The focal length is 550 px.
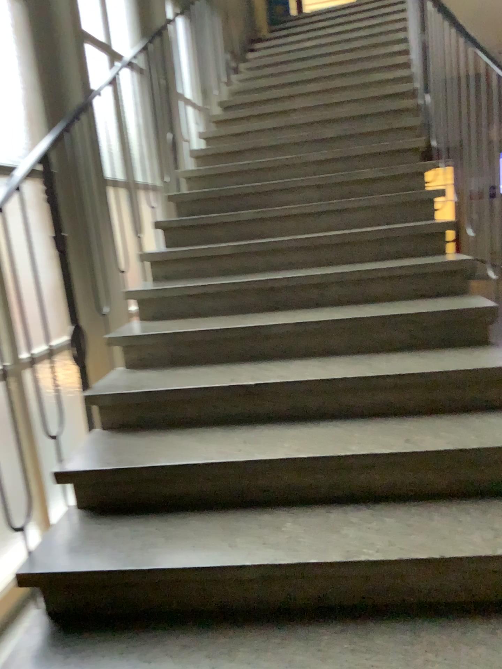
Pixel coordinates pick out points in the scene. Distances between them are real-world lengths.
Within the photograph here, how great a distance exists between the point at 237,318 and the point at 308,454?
0.83m

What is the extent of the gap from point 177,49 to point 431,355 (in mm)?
3058

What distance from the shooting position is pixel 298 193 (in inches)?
129

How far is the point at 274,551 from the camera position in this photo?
1514 millimetres

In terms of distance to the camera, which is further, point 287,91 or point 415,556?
point 287,91

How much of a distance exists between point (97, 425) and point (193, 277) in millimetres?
1034

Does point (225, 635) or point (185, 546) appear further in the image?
point (185, 546)

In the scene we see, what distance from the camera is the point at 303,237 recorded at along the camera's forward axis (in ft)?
9.72

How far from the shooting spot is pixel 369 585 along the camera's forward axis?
1493 millimetres

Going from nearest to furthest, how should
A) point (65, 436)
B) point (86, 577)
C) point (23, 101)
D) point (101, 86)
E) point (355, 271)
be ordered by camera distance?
point (86, 577) → point (65, 436) → point (355, 271) → point (23, 101) → point (101, 86)

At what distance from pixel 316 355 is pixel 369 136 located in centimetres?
202

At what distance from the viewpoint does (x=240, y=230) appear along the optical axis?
3129 mm

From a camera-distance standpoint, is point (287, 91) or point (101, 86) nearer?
point (101, 86)

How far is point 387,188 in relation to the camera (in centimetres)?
313

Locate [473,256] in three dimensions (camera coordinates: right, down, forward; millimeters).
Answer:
(1070, -340, 2645)

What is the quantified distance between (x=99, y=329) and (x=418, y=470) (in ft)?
6.67

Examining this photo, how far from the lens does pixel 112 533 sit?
1.68 metres

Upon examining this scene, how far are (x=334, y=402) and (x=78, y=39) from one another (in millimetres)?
2366

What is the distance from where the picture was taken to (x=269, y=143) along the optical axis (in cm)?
397

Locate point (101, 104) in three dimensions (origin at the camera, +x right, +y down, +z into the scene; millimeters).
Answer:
(-806, -1215, 3012)

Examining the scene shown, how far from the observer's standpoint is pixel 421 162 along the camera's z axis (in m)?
3.24

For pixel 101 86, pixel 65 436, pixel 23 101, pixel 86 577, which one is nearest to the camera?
pixel 86 577

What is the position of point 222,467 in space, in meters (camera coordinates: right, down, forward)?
(-0.09, 0.45, 1.76)
